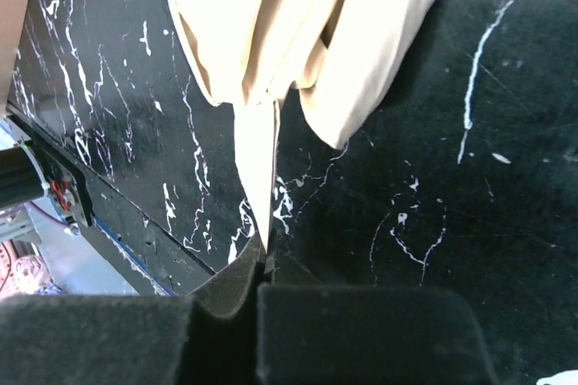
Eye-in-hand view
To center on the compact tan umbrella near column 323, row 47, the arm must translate right.
